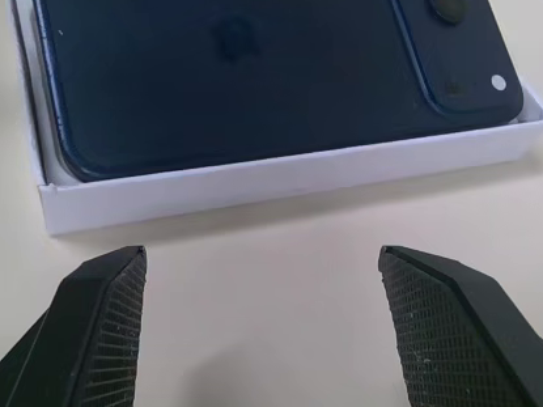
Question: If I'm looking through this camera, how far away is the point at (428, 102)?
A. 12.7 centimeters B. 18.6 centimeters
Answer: B. 18.6 centimeters

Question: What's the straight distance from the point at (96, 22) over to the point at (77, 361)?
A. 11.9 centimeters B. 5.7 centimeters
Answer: A. 11.9 centimeters

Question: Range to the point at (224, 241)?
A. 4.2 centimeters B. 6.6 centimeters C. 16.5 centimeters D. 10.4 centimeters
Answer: C. 16.5 centimeters

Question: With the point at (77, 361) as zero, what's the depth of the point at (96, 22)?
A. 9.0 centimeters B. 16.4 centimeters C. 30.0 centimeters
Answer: A. 9.0 centimeters

